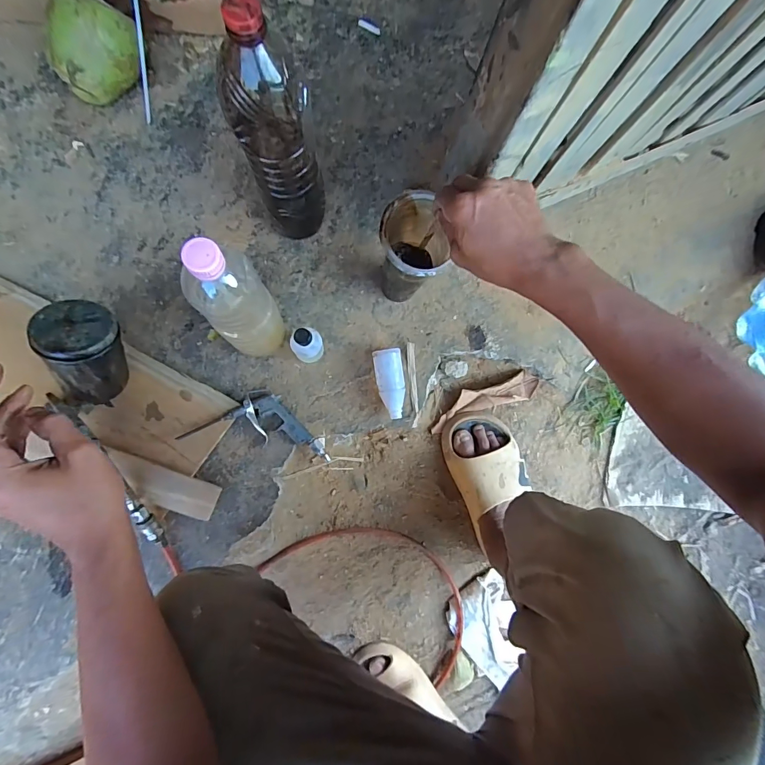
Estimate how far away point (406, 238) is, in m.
0.507
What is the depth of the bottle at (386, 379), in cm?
60.2
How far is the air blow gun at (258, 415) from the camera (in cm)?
58.3
